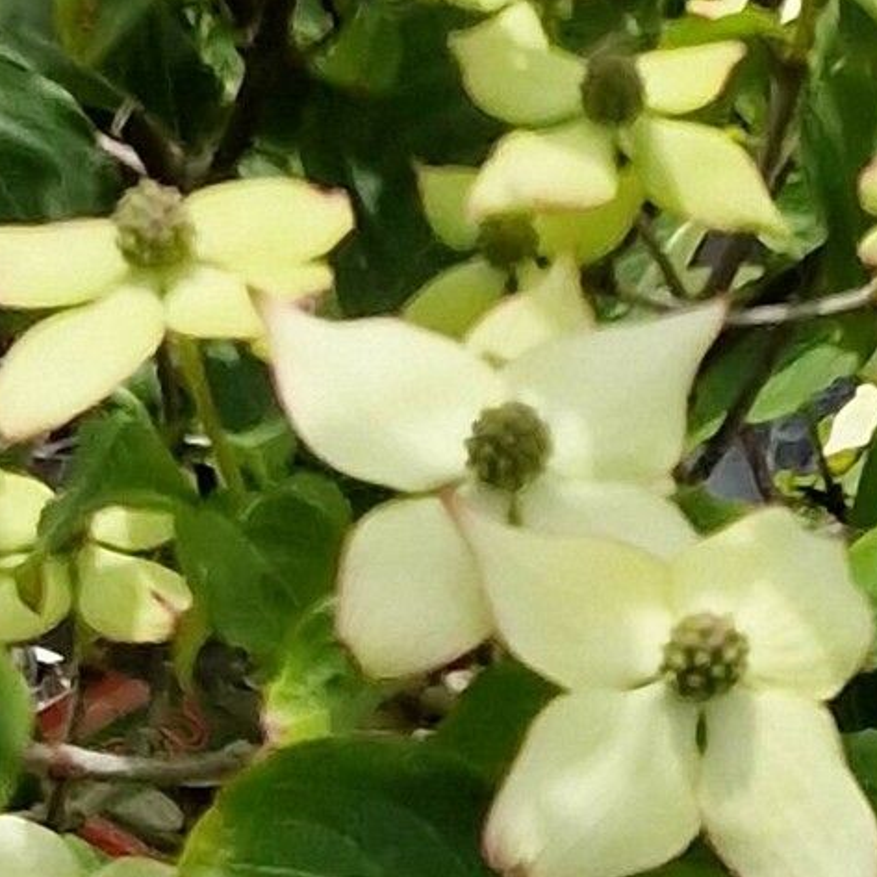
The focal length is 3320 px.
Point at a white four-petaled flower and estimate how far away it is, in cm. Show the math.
Position in the image: (427, 455)
Endpoints: (334, 466), (686, 392)
Apparent size = √((686 - 334)² + (466 - 392)²) = 360 px
Actual size ≈ 4.3 cm
Depth = focal length × actual size / apparent size = 3320 × 4.3 / 360 = 39.7 cm
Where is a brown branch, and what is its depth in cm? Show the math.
Position in the image: (136, 766)
Endpoints: (25, 762), (247, 764)
Apparent size = √((247 - 25)² + (764 - 762)²) = 222 px
Actual size ≈ 2.9 cm
Depth = focal length × actual size / apparent size = 3320 × 2.9 / 222 = 43.4 cm
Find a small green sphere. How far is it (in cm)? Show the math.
Position in the image: (154, 227)
Endpoints: (138, 184), (169, 269)
Apparent size = √((169 - 138)² + (269 - 184)²) = 90 px
Actual size ≈ 1.2 cm
Depth = focal length × actual size / apparent size = 3320 × 1.2 / 90 = 44.3 cm
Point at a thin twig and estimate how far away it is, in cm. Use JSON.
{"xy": [775, 310], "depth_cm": 48.7}
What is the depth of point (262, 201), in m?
0.431
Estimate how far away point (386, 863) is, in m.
0.392
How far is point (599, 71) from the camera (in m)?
0.452
